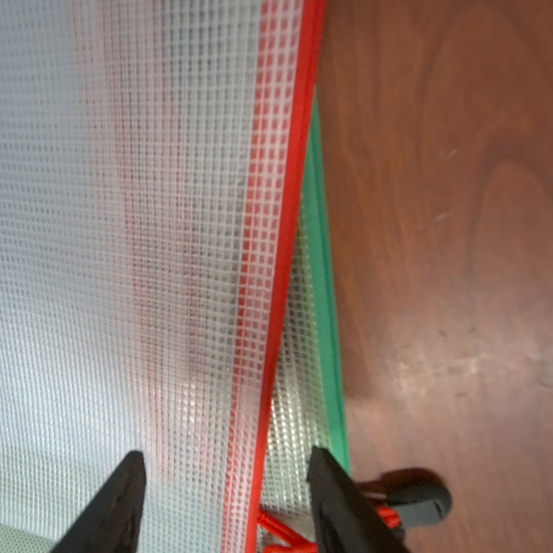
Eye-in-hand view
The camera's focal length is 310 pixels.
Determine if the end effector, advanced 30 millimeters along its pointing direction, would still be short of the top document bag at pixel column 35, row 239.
yep

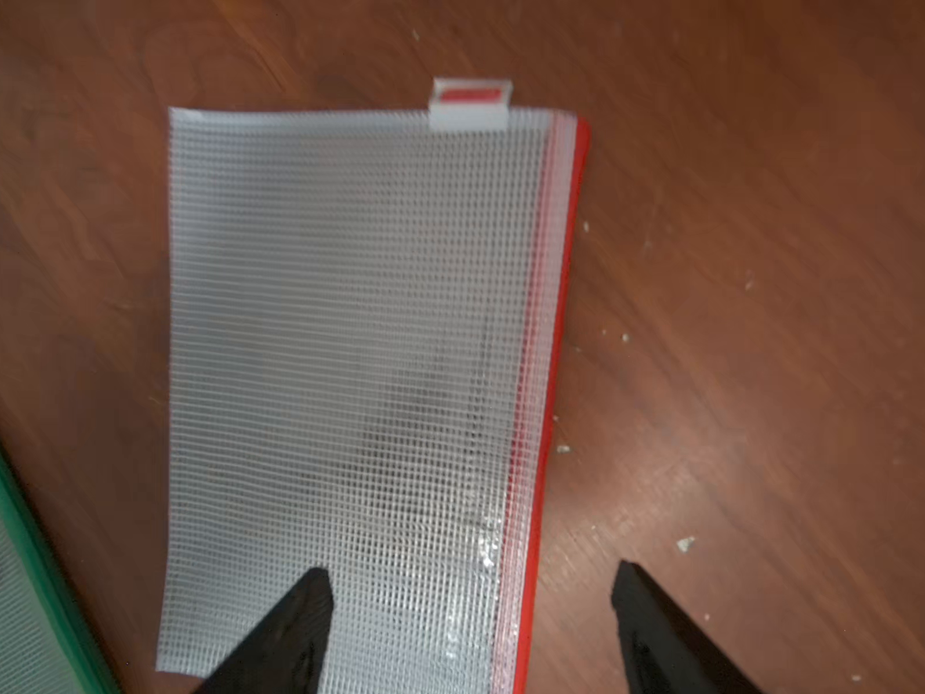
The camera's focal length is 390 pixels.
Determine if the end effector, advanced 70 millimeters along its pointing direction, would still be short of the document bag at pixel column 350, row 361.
yep

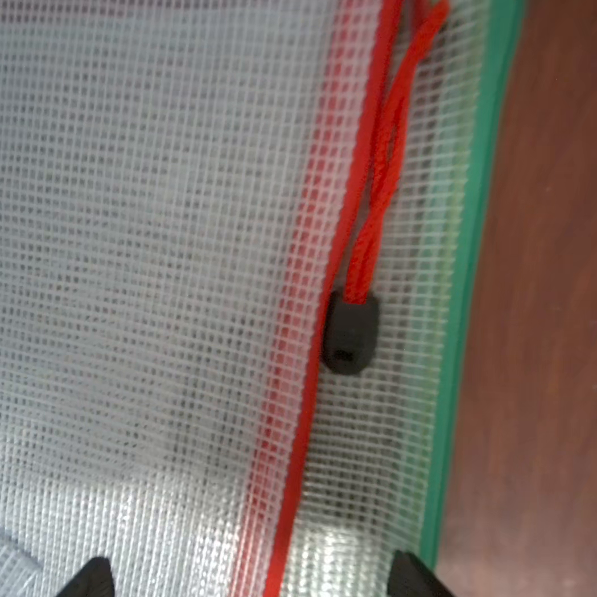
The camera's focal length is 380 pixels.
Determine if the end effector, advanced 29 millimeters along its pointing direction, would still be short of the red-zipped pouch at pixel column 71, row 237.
yep

